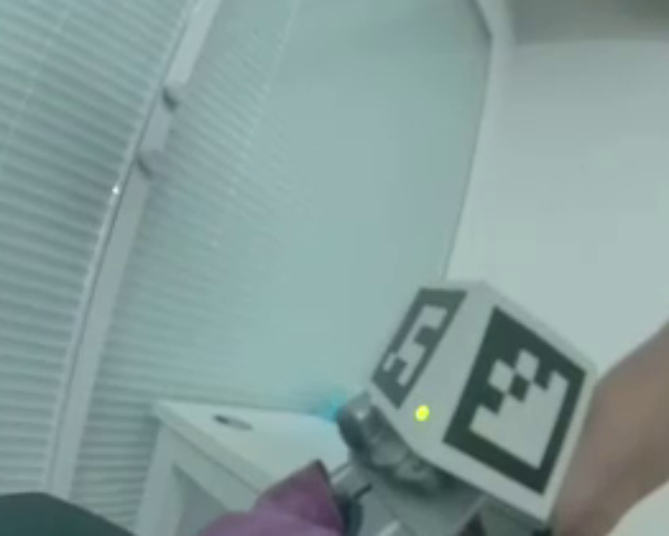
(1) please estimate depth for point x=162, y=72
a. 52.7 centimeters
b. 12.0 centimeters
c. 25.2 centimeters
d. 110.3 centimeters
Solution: a
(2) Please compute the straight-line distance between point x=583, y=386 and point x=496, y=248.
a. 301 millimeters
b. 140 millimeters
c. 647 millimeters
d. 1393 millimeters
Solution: d
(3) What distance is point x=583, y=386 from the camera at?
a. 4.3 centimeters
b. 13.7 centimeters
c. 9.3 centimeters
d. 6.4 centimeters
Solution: b
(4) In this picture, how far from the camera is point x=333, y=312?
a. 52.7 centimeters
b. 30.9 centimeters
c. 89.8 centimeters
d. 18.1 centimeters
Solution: c
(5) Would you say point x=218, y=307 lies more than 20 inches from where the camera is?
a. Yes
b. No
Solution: a
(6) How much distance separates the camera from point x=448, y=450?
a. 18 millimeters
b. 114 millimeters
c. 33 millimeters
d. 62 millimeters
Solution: b
